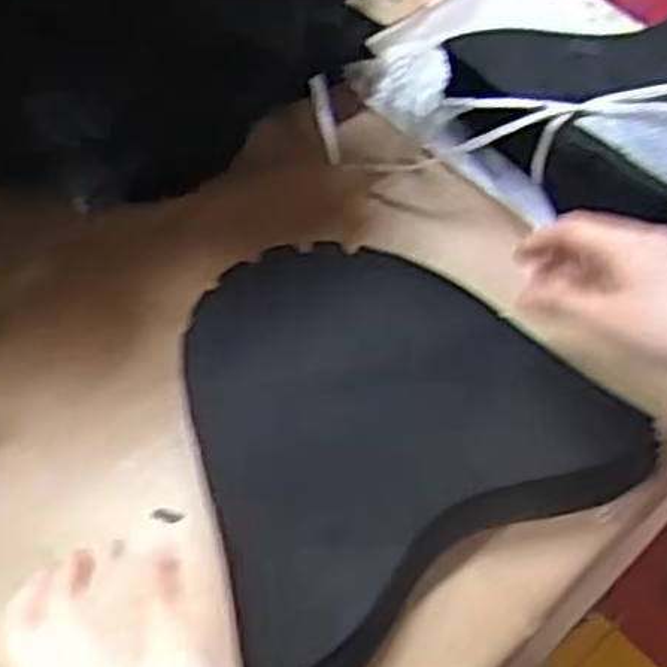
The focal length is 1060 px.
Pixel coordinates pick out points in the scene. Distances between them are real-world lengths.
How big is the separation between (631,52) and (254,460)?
0.385 meters

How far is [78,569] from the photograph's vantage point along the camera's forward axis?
0.462m

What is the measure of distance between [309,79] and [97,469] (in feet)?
1.037

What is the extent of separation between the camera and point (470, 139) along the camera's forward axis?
696 millimetres

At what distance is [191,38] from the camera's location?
581 mm

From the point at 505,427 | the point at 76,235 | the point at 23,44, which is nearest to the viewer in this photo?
the point at 23,44

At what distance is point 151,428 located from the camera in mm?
617

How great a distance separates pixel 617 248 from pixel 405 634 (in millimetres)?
233

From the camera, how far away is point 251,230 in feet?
2.332

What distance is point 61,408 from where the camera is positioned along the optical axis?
0.621 metres

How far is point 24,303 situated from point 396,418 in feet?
0.784

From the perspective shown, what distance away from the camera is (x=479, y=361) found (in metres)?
0.610

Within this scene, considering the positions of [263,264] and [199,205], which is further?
[199,205]

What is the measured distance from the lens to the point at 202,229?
702mm

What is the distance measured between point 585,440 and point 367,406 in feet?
0.402

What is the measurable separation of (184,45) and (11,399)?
223mm

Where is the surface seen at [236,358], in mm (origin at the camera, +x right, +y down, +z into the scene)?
(-55, 14, 603)

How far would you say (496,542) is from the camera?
0.580 metres

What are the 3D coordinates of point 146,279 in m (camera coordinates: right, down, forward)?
(-0.118, -0.034, 0.679)

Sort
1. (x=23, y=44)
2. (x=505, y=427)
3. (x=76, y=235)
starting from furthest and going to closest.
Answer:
(x=76, y=235) > (x=505, y=427) > (x=23, y=44)

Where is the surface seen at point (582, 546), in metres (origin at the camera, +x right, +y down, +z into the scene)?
(0.138, 0.119, 0.580)

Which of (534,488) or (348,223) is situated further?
(348,223)

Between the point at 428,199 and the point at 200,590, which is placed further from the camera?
the point at 428,199
